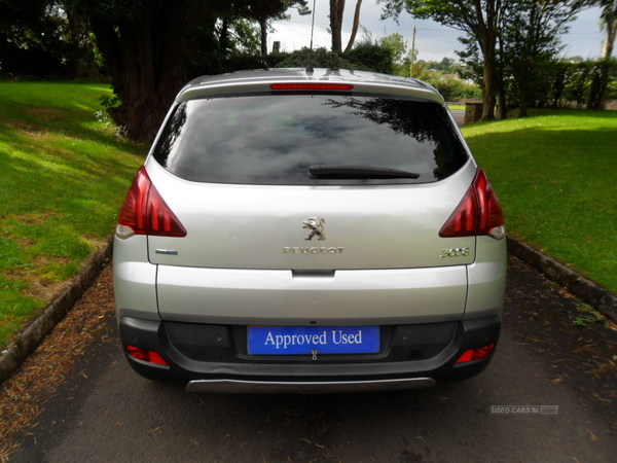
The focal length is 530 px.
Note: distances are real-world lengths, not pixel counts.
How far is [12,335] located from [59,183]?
4743 mm

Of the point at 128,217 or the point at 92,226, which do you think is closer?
the point at 128,217

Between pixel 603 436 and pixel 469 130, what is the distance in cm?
1812

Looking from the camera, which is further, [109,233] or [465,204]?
[109,233]

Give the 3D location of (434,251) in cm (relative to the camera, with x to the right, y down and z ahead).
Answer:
(58, 9, 243)

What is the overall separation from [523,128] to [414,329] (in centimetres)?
1538

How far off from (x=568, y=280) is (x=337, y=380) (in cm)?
344

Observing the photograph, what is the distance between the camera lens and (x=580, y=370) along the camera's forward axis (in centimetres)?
344

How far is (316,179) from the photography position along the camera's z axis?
95.7 inches

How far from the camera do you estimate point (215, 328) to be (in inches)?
96.0

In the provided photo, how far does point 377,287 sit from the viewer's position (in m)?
2.37

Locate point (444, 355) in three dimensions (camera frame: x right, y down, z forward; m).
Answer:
(0.65, 0.59, 2.52)

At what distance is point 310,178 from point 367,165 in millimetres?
289

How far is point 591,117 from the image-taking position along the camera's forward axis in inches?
666

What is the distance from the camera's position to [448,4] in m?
22.4

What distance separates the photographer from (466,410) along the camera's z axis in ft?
9.80

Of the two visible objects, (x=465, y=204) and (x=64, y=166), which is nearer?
(x=465, y=204)

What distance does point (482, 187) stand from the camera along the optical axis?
261 centimetres

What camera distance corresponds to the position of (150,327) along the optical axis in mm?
2473

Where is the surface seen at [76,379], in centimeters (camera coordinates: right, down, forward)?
(-147, 93, 333)

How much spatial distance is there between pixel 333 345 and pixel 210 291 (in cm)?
62

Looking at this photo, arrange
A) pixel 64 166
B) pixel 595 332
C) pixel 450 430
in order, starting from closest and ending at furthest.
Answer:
pixel 450 430
pixel 595 332
pixel 64 166

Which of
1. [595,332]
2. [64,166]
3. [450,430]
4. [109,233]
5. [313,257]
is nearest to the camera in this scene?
[313,257]
